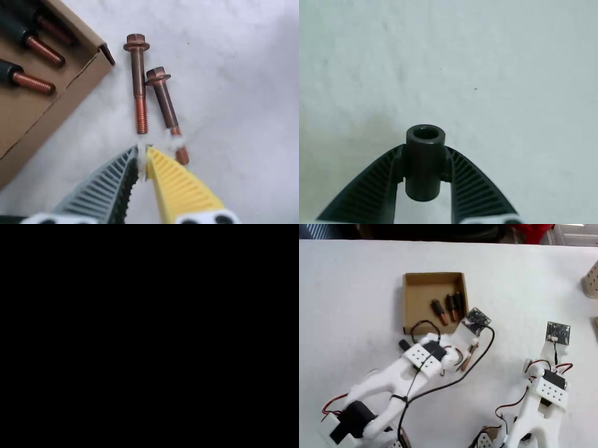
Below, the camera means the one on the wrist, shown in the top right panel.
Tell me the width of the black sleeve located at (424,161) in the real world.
2 cm.
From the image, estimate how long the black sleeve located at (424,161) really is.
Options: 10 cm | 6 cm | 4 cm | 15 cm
4 cm
